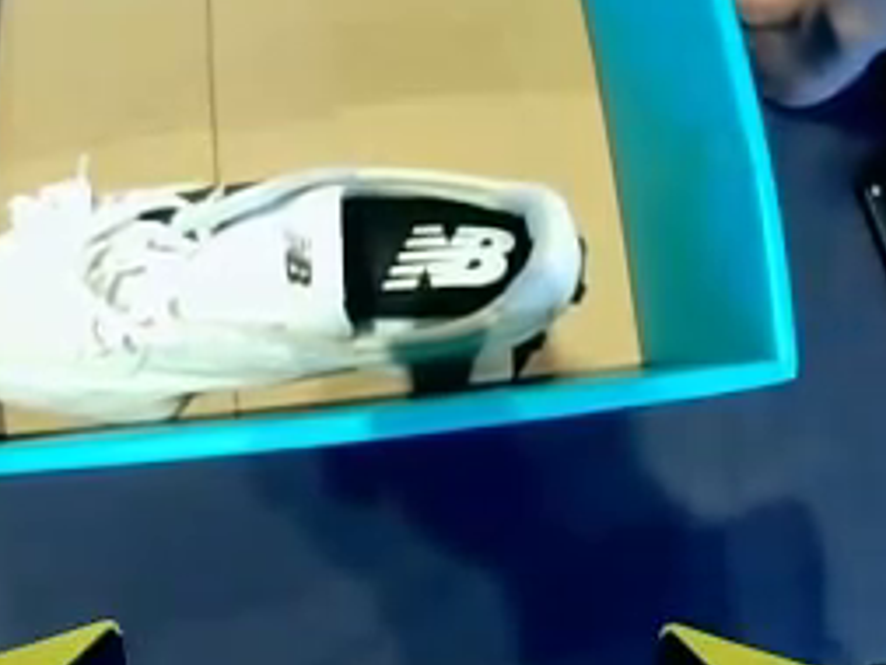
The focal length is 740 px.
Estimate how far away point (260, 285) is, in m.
0.260
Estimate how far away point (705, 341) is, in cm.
29.6
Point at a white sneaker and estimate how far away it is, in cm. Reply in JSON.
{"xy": [274, 285], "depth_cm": 25.8}
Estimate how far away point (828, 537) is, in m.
0.381
